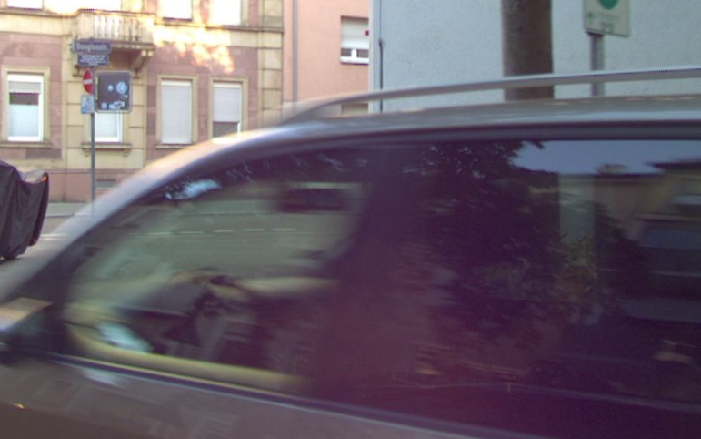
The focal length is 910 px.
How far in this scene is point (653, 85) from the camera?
1599 millimetres

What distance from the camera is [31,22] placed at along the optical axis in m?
23.7

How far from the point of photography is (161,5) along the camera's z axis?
2579 cm

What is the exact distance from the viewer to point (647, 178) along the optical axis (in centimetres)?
155

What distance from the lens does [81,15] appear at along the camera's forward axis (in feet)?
76.4

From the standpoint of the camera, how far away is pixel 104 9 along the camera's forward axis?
81.5 feet

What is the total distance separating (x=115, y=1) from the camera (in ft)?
81.8

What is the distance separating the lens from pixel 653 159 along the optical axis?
1476mm
